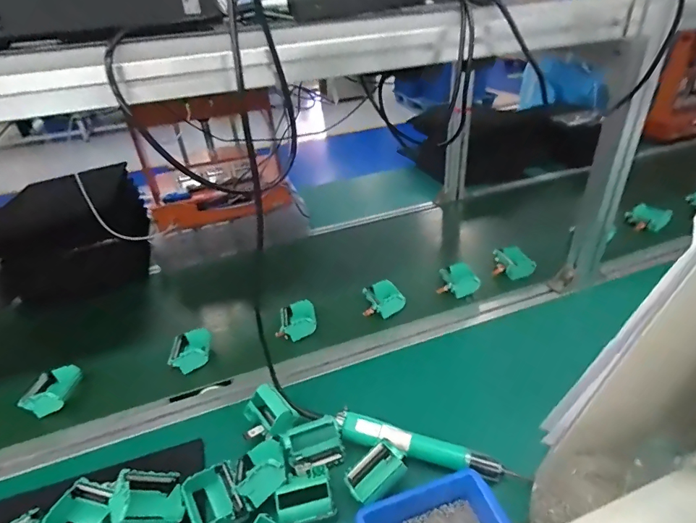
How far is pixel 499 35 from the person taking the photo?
1.795 ft

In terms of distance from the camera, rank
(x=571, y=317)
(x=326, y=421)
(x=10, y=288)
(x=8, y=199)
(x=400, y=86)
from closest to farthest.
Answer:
(x=326, y=421) → (x=571, y=317) → (x=10, y=288) → (x=8, y=199) → (x=400, y=86)

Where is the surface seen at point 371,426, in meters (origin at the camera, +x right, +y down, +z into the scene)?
(0.031, 0.218, 0.538)

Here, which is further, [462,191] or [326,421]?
[462,191]

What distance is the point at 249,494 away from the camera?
1.527ft

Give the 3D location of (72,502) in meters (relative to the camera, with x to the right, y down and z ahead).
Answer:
(-0.326, 0.285, 0.481)

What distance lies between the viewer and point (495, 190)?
122.0 centimetres

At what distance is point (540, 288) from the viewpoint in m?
0.816

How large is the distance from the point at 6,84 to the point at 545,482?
0.701 metres

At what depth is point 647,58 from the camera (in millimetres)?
573

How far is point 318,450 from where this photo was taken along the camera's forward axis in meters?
0.530

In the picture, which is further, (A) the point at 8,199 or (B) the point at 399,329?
(A) the point at 8,199

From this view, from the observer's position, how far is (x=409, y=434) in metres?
0.523

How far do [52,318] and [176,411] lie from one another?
22.63 inches

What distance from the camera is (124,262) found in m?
0.945

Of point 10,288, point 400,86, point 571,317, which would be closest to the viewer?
point 571,317

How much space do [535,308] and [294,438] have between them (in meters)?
0.499

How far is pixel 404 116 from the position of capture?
4.637 ft

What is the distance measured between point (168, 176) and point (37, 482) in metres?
0.699

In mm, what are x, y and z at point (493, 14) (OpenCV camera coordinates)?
(186, -316, 522)

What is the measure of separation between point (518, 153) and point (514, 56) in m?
0.668

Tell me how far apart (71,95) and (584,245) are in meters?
0.816

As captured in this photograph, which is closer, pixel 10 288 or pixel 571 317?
pixel 571 317
